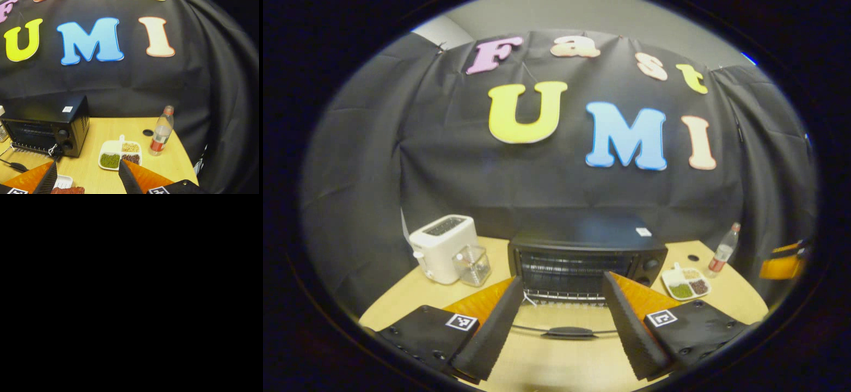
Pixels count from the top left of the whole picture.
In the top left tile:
[request] Is the surface at (20,178) further back in the scene than the bottle near (161,130)? True or false?
[reply] false
[request] distance from camera to the surface at (43,150)? Roughly is fine. Reply in plain English.
[reply] Roughly 32cm.
[request] Compute the depth of the surface at (59,117) in camera coordinates. Roughly is fine. Reply in plain English.
[reply] The camera is 33cm from the surface at (59,117).
[request] Tell me the distance from the viewpoint to the surface at (69,184). Roughly is fine. Reply in plain English.
[reply] It's 24cm away.
[request] which is nearer, the surface at (42,61) or the surface at (32,180)
Reply in plain English.
[reply] The surface at (32,180), by the look of it.
